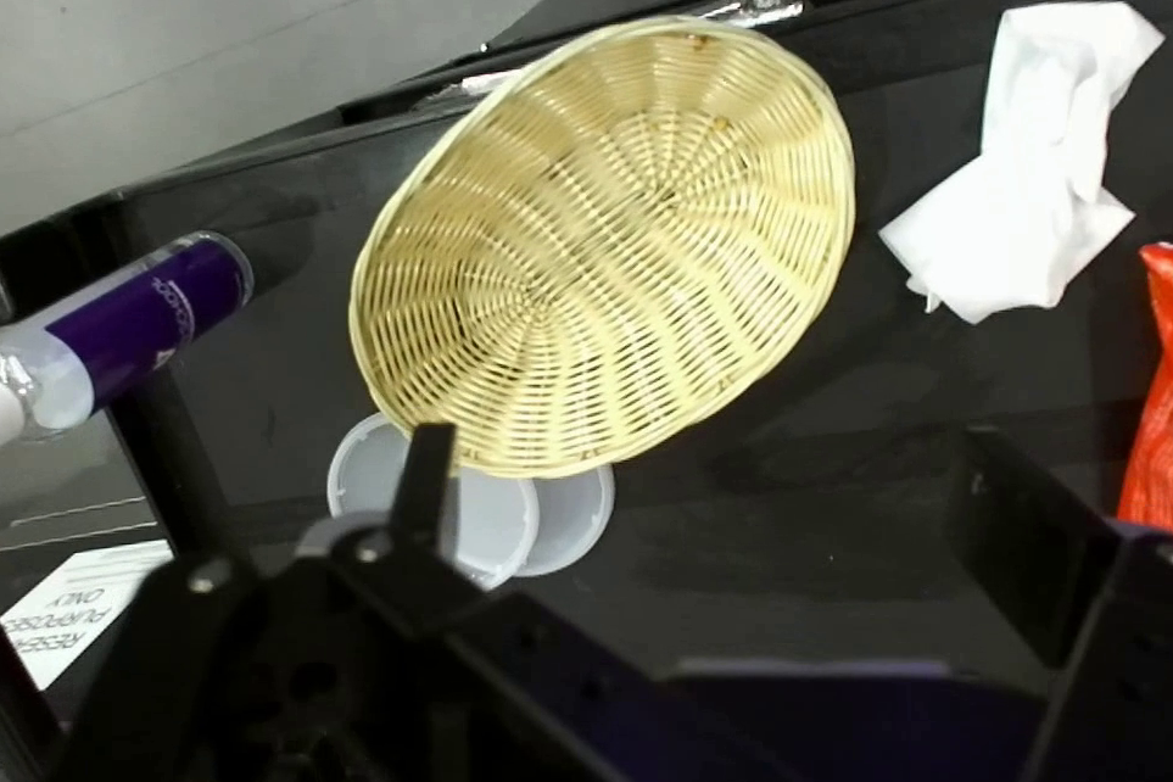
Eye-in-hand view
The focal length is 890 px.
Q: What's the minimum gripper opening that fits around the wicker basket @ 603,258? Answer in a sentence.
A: Edge to edge, the wicker basket @ 603,258 spans 16.4 centimetres.
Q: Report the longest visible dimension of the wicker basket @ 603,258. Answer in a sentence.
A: The longest measurement of the wicker basket @ 603,258 is around 23.9 centimetres.
